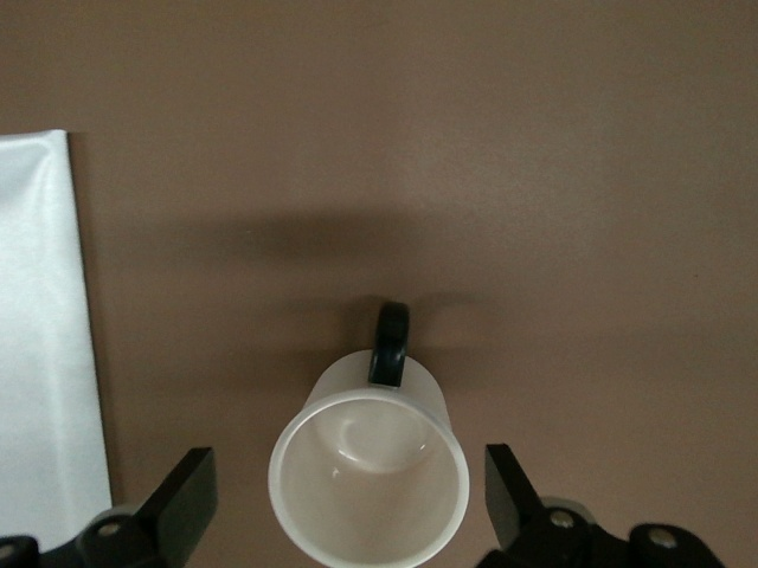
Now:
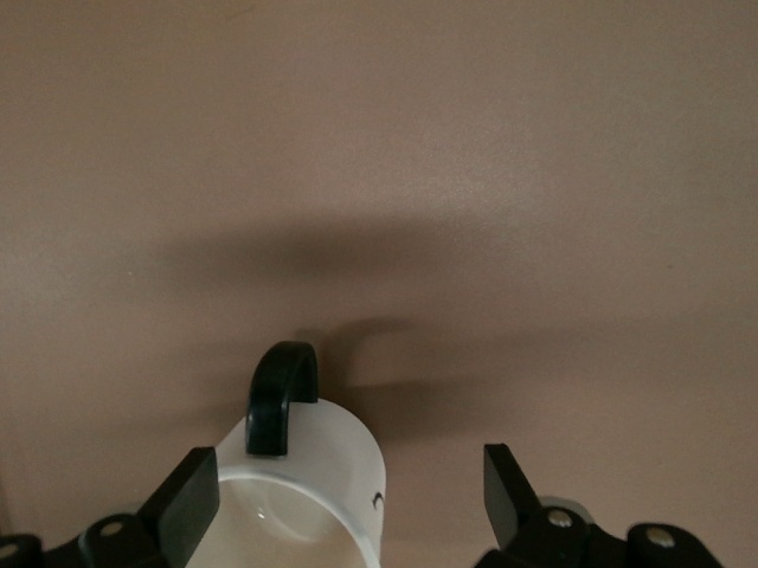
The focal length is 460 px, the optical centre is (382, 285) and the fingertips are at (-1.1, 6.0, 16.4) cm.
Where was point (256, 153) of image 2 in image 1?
[371, 143]
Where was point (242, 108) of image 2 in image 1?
[364, 103]
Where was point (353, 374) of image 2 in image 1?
[429, 336]
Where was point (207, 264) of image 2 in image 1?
[314, 231]
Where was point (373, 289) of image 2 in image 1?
[454, 268]
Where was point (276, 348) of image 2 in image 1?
[388, 305]
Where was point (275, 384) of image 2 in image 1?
[394, 334]
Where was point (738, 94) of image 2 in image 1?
out of view
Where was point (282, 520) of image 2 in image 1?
[359, 453]
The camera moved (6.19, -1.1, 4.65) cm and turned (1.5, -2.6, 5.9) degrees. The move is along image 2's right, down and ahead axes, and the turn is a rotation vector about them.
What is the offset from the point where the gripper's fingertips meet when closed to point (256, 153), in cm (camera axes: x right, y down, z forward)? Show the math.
In image 1: (371, 143)
Lens distortion: small
Without the rotation = (371, 143) rotated by (-1.5, 2.6, -5.9) degrees = (378, 157)
Shift in x = 378 - 256 = 122 px
Pixels from centre = 378 - 382 = -4 px
Depth = (focal length · move right - pixels from centre · move ahead) / shift = (460 · 6.19 - (-4) · 4.65) / 122 = (2847.4 - (-18.6)) / 122 = 2866 / 122 = 23.5 cm
Right of the camera = (x - centre x) · depth / focal length = (256 - 382) · 23.5 / 460 = -6.4 cm
Down from the camera = (y - centre y) · depth / focal length = (153 - 285) · 23.5 / 460 = -6.7 cm
Offset = (right, down, depth) - fingertips = (-6.4, -6.7, 23.5) - (-1.1, 6.0, 16.4) = (-5.3, -12.7, 7.1) cm
Would closing now pinch that exact spot? no
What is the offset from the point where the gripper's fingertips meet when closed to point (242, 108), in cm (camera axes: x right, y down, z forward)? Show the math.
In image 1: (364, 103)
Lens distortion: small
Without the rotation = (364, 103) rotated by (-1.5, 2.6, -5.9) degrees = (367, 119)
Shift in x = 367 - 242 = 125 px
Pixels from centre = 367 - 382 = -15 px
Depth = (focal length · move right - pixels from centre · move ahead) / shift = (460 · 6.19 - (-15) · 4.65) / 125 = (2847.4 - (-69.75)) / 125 = 2917.15 / 125 = 23.3 cm
Right of the camera = (x - centre x) · depth / focal length = (242 - 382) · 23.3 / 460 = -7.1 cm
Down from the camera = (y - centre y) · depth / focal length = (108 - 285) · 23.3 / 460 = -9.0 cm
Offset = (right, down, depth) - fingertips = (-7.1, -9.0, 23.3) - (-1.1, 6.0, 16.4) = (-6.0, -15.0, 6.9) cm
Would closing now pinch that exact spot? no
